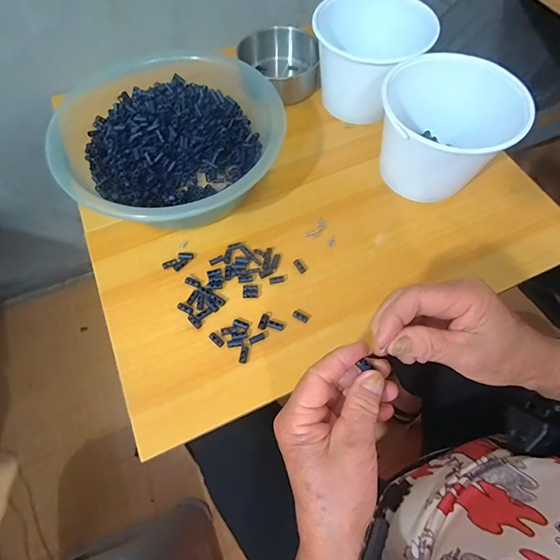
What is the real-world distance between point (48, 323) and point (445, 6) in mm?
1113

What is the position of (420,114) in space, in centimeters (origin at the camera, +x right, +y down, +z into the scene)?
(19.7, -23.2, 48.9)

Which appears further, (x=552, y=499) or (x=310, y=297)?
(x=310, y=297)

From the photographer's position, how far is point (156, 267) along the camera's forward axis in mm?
427

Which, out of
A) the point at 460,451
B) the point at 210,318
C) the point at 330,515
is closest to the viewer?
the point at 330,515

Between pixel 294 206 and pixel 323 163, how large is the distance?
90 millimetres

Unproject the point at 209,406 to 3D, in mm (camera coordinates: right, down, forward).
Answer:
(-73, 131, 360)

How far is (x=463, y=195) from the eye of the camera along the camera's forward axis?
0.481 meters

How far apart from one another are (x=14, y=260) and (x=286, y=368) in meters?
0.774

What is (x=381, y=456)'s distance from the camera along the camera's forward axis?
2.408 ft

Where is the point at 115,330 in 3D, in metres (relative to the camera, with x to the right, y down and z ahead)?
(-0.186, 0.057, 0.393)

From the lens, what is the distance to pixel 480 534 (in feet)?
0.758

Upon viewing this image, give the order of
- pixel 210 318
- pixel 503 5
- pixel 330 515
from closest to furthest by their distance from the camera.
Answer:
pixel 330 515
pixel 210 318
pixel 503 5

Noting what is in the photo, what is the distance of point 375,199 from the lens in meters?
0.478

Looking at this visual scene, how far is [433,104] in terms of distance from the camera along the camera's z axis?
473mm

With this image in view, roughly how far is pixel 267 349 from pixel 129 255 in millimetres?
212

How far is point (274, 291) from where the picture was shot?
0.416 metres

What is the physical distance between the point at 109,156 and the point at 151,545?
55.2 cm

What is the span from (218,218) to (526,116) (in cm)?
37.5

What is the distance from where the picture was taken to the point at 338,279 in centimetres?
42.4

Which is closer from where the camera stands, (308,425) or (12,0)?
(308,425)

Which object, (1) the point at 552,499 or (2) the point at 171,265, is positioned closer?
(1) the point at 552,499

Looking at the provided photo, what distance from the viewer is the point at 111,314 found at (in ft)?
1.314
